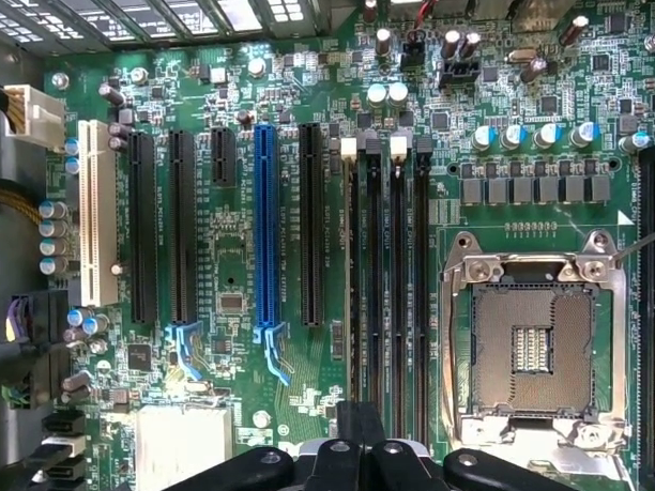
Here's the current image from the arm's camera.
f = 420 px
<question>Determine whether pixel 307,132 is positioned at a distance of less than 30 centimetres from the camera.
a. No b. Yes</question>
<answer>b.</answer>
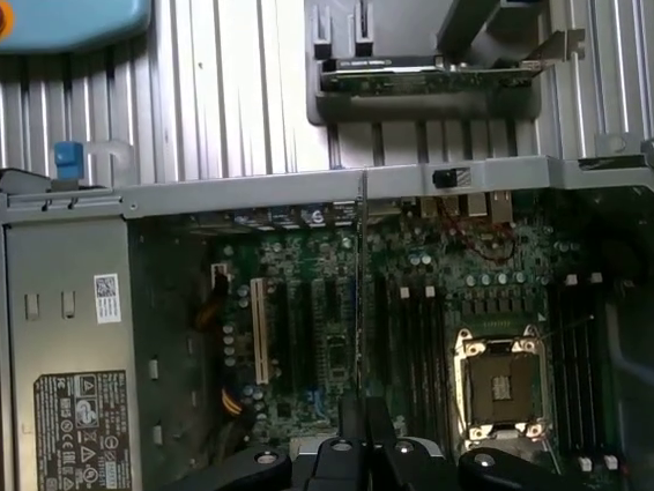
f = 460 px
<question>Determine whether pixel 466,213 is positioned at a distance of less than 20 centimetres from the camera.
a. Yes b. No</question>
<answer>b.</answer>
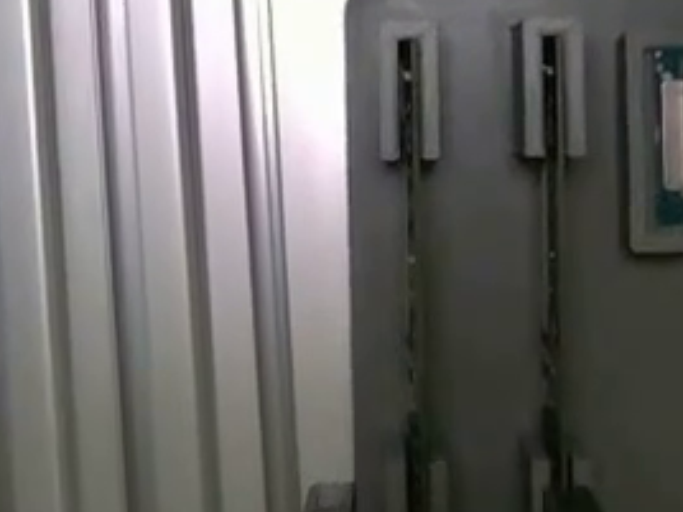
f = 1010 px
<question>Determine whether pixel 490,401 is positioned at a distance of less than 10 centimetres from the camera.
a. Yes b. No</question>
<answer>b.</answer>
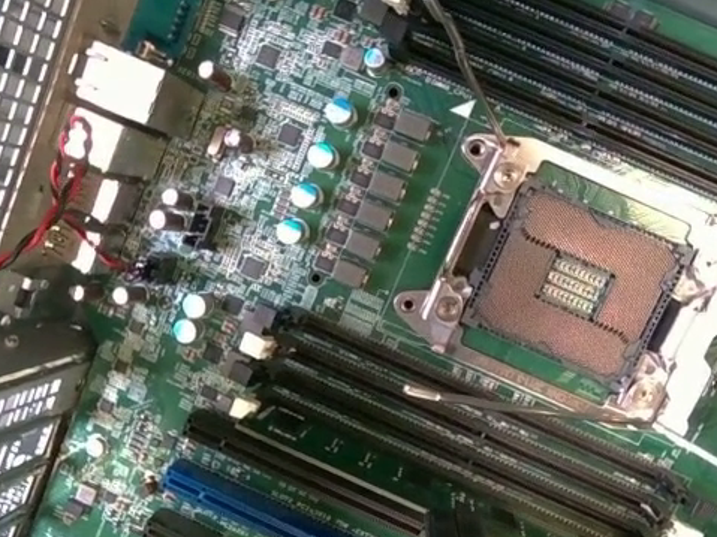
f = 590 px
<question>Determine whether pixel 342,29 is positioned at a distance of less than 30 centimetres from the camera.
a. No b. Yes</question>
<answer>b.</answer>
